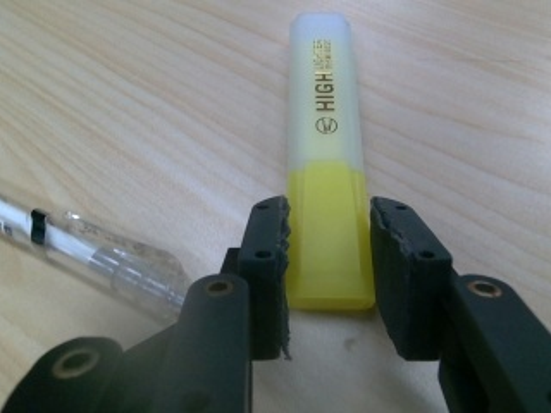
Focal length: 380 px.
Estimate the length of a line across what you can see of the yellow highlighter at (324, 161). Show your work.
True size ≈ 2.1 cm
Opposite edges: (288, 161), (362, 161)
Size in the image = 362 - 288 = 74 px
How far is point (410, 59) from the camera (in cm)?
15.9
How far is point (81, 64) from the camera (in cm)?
16.5
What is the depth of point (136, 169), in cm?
13.4
